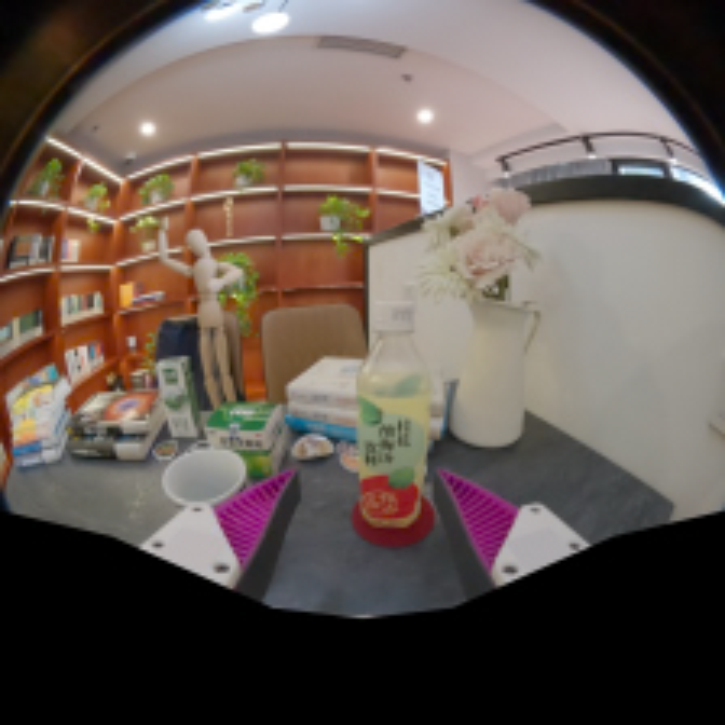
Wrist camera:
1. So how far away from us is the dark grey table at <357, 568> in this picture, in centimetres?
20.0cm or so.
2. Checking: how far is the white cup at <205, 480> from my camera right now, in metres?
Roughly 0.210m.
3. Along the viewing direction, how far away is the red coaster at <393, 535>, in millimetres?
Looks like 230mm.
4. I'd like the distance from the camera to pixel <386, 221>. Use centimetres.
Roughly 235.0cm from the viewpoint.
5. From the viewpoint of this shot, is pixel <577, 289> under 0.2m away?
no
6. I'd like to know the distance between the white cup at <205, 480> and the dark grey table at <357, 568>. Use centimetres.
roughly 15.7cm
